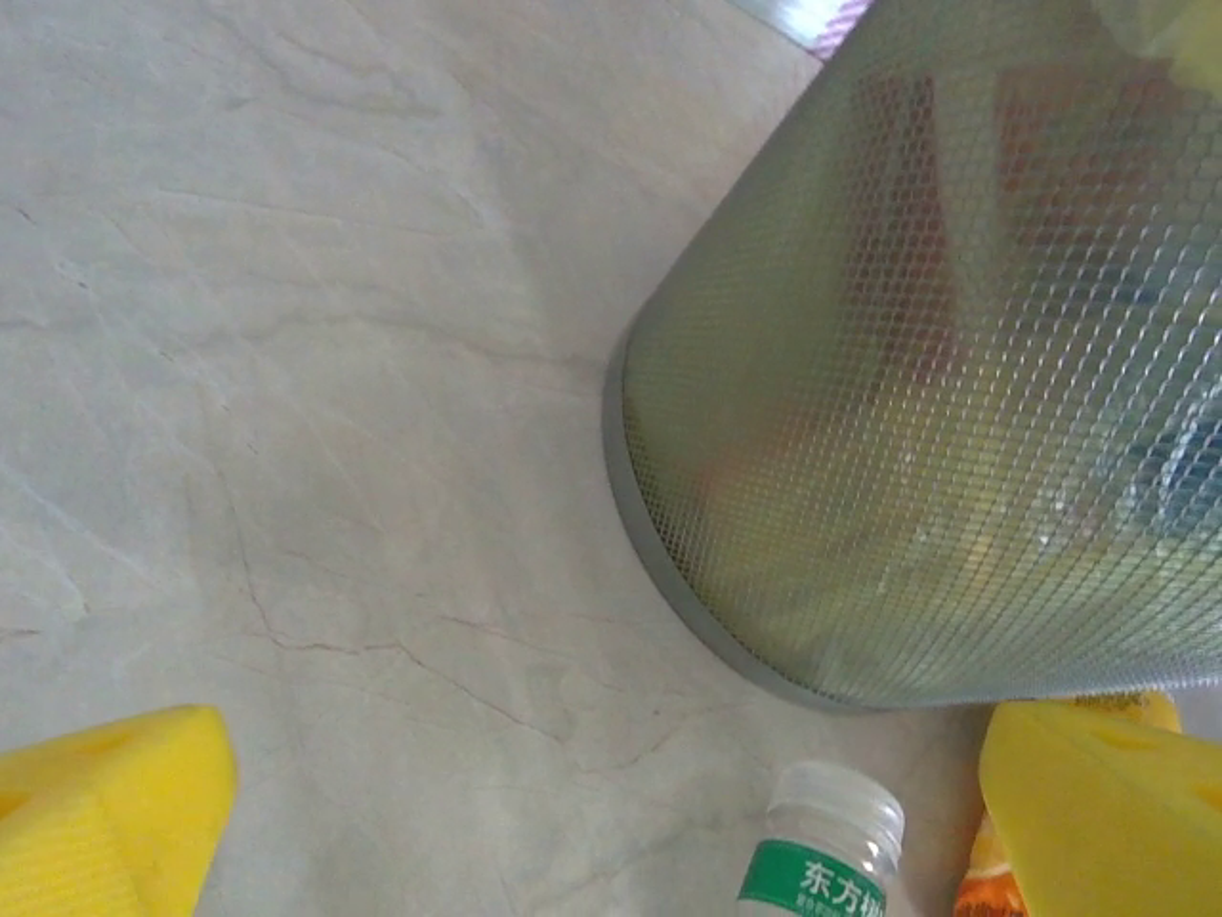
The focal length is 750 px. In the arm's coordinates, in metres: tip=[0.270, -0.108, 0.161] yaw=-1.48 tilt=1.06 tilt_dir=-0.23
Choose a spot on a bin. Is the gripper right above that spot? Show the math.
Bin: pixel (919, 381)
Going straight down, the gripper lands at: (345, 823)
Offset right in the image ≈ 0.087 m
Offset up in the image ≈ 0.087 m
Image right, in the arm's axes = (cos(yaw), sin(yaw)) = (cos(-1.48), sin(-1.48)) = (0.091, -0.996)
Image up, in the arm's axes = (-sin(yaw), cos(yaw)) = (0.996, 0.091)
Move = offset right · image right + offset up · image up = 0.087 · (0.091, -0.996) + 0.087 · (0.996, 0.091) = (0.095, -0.079) m
Target = tip + move = (0.270, -0.108) + (0.095, -0.079) = (0.365, -0.187) m
Length of the move = √(0.095² + (-0.079)²) = 0.124 m
Lined up (within 0.02 m)? 0.124 ≥ 0.02, so no
